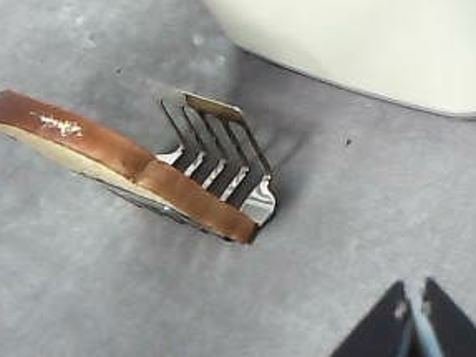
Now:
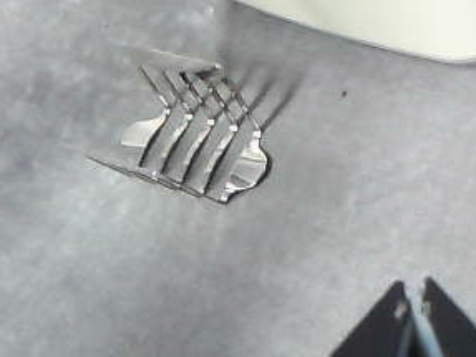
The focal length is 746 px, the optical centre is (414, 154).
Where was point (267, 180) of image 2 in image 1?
[273, 222]
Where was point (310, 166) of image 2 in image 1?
[313, 211]
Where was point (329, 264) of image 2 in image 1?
[328, 307]
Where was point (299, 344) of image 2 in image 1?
out of view
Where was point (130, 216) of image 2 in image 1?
[133, 255]
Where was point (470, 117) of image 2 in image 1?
[469, 168]
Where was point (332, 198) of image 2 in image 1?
[333, 242]
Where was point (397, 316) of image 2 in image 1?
on the gripper
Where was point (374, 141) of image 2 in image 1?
[375, 189]
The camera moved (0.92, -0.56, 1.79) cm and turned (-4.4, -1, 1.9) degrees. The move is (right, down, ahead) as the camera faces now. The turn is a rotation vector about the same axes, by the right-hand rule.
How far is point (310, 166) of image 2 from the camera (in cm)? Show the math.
In image 1: (313, 211)
Lens distortion: small
Corrected for the turn = (313, 211) rotated by (4.4, 1, -1.9) degrees = (328, 157)
Disparity in x = 328 - 310 = 18 px
Pixels from centre = 328 - 414 = -86 px
Depth = (focal length · move right - pixels from centre · move ahead) / disparity = (746 · 0.92 - (-86) · 1.79) / 18 = (686.32 - (-153.94)) / 18 = 840.26 / 18 = 46.7 cm
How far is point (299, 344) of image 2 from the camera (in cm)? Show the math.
In image 1: out of view, so can't triangulate
Depth by eye ≈ 41.6 cm
